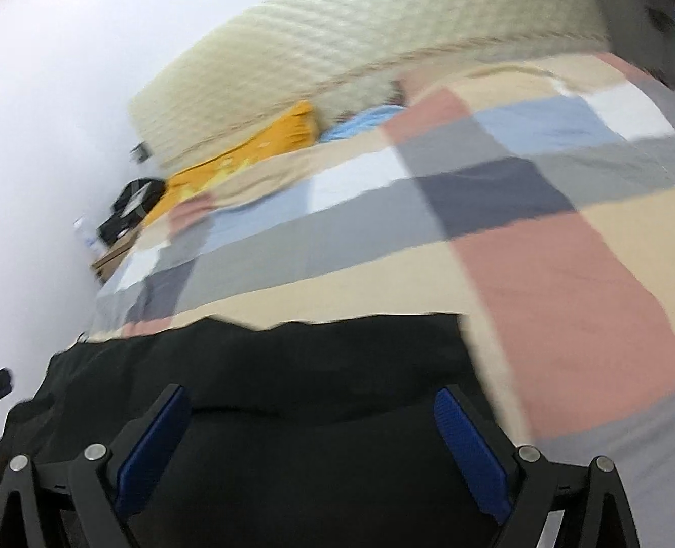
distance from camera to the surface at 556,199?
31.8 cm
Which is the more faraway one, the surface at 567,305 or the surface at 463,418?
the surface at 567,305
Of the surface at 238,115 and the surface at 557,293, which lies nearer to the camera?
the surface at 557,293
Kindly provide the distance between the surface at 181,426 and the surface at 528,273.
30.9 cm
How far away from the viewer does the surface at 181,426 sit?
9.0 cm
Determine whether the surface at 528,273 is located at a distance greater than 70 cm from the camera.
nope
